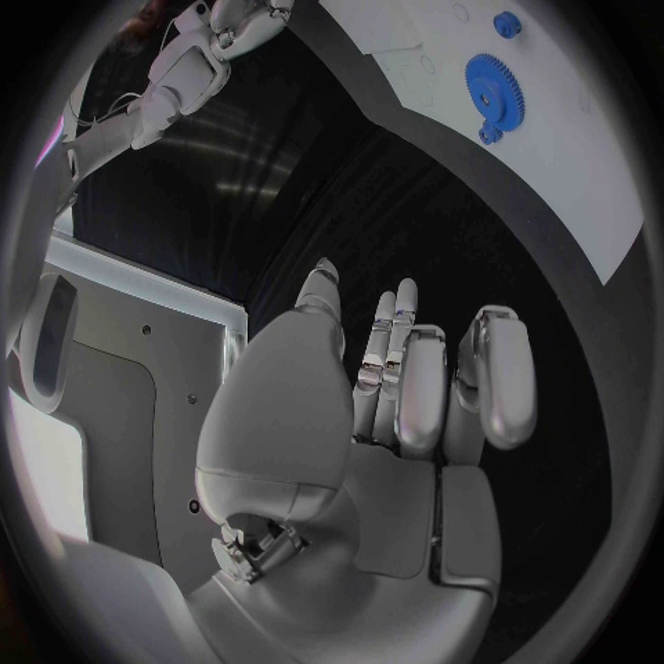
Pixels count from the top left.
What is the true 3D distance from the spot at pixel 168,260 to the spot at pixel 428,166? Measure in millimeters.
That's roughly 1537 millimeters.
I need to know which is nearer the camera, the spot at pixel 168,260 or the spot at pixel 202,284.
The spot at pixel 168,260 is nearer.
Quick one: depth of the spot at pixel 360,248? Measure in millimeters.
Somewhere near 591 millimeters.
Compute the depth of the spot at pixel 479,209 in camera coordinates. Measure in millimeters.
Around 338 millimeters.
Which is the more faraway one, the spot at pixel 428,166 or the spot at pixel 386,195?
The spot at pixel 386,195, I'd say.
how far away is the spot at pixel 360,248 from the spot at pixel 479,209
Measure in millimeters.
Around 365 millimeters.
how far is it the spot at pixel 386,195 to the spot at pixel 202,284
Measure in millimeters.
approx 1372 millimeters
